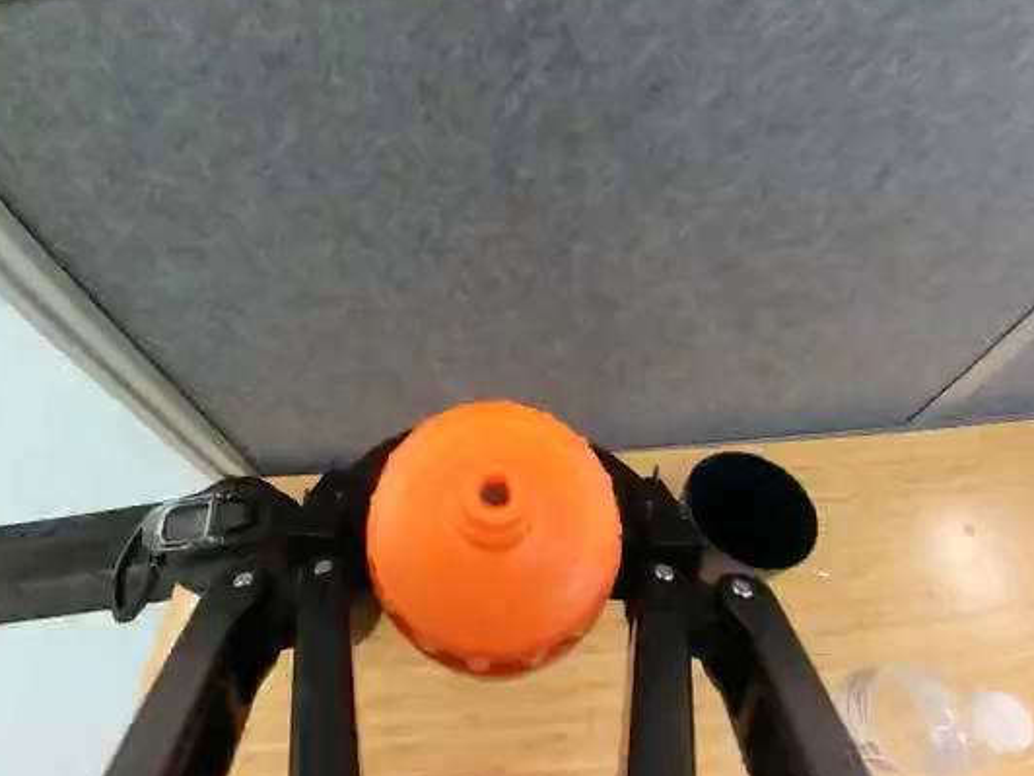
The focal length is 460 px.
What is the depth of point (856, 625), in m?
0.430
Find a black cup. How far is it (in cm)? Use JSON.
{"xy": [753, 514], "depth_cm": 38.7}
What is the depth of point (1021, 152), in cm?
30.7
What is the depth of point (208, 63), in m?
0.242
